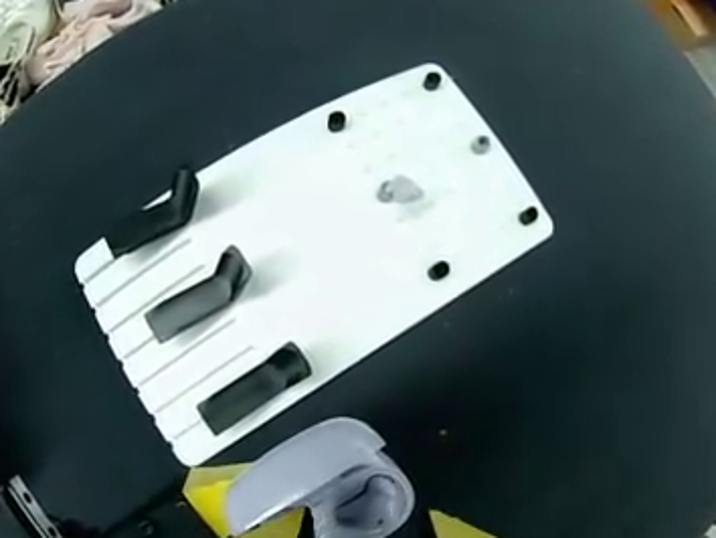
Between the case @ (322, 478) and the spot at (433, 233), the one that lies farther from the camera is the spot at (433, 233).
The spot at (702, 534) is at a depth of 26 cm.
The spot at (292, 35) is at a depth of 30 cm.
